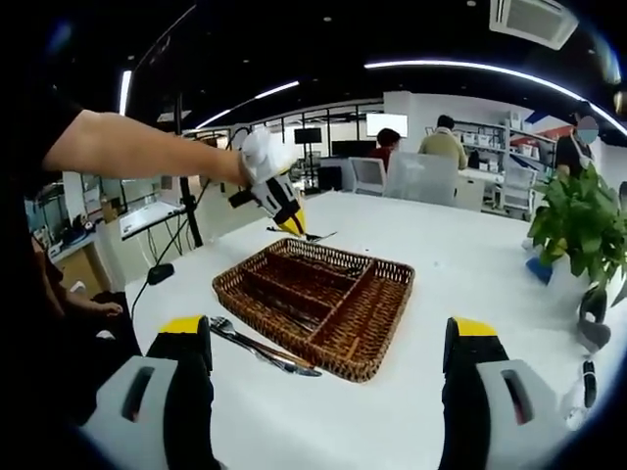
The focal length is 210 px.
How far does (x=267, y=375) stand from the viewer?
0.784ft

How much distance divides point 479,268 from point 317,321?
1.557 feet

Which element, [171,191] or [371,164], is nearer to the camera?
[171,191]

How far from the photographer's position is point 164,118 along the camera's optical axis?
12.825ft

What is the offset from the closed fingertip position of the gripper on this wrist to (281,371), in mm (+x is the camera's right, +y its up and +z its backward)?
(-75, -158, -121)

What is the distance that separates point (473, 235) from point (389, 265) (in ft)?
1.569

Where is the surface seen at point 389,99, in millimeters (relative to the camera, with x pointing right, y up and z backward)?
(1667, 3306, -4370)

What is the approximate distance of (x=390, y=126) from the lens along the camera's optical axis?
286.9 cm

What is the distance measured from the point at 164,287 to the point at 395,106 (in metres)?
5.557

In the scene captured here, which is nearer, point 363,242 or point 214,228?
point 363,242

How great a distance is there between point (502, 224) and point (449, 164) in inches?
20.17

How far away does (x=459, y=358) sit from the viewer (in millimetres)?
62

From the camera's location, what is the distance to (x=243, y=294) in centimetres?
41.4

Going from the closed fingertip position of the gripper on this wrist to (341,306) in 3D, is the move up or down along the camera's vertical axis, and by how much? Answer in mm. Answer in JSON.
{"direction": "down", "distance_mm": 78}

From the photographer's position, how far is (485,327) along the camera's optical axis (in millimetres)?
73

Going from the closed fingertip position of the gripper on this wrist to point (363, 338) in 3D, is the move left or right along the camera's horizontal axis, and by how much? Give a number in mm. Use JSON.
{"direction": "right", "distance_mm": 54}

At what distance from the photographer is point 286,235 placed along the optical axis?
2.329 ft

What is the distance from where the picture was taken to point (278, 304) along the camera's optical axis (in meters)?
0.385

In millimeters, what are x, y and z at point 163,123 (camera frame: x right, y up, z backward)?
(-4807, 3113, -4150)

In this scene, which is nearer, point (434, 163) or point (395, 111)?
point (434, 163)

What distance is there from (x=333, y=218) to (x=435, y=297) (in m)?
0.530

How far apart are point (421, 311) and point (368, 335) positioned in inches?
5.24

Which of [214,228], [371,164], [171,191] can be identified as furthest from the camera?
[214,228]

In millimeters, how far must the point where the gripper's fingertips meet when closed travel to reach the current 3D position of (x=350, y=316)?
247

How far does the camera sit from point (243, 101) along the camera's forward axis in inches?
172.60

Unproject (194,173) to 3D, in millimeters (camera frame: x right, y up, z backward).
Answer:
(-231, 97, -306)

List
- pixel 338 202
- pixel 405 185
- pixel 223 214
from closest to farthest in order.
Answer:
pixel 338 202 < pixel 405 185 < pixel 223 214
